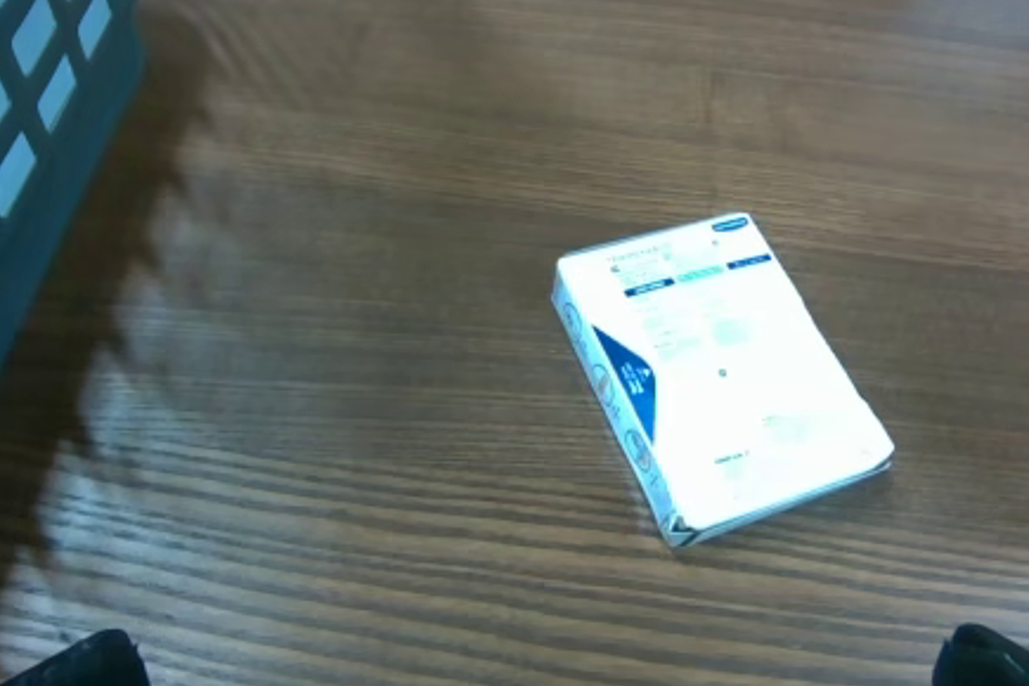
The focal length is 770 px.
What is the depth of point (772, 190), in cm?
33.4
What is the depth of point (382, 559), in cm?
24.1
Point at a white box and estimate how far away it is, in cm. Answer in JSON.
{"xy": [746, 424], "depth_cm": 24.9}
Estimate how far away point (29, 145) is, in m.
0.235
